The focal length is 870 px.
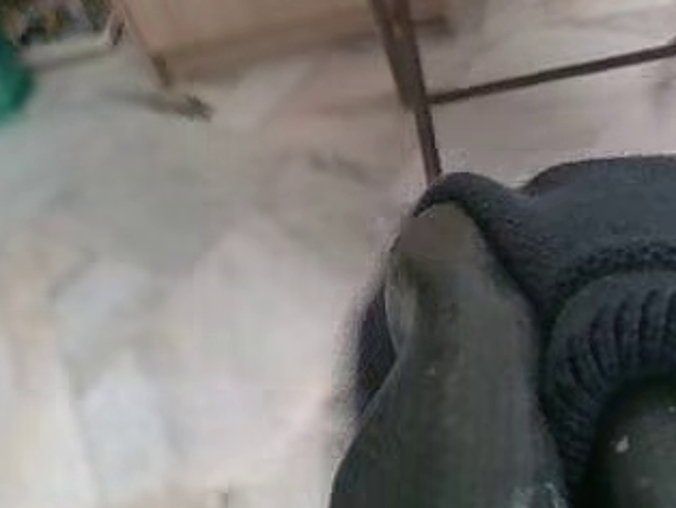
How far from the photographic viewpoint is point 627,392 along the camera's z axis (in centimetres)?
6.2

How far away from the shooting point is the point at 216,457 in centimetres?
102.5

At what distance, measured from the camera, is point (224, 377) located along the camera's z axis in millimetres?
1100

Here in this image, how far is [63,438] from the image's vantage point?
112.1cm

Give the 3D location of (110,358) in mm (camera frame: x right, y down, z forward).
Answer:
(-295, 138, 1192)

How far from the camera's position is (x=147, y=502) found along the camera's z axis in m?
1.013

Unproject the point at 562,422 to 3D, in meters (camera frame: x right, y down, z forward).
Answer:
(0.016, 0.012, 0.061)

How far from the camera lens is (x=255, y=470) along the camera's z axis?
3.261ft

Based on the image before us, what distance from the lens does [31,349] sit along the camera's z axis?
1.252 meters

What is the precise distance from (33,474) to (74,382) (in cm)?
13.1

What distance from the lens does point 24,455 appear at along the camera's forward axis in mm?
1124

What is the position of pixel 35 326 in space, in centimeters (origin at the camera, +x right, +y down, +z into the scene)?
(-42.0, 10.1, 128.4)

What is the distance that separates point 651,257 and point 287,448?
0.960 m

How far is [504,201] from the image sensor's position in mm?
93

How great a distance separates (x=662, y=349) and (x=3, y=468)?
117.3 centimetres
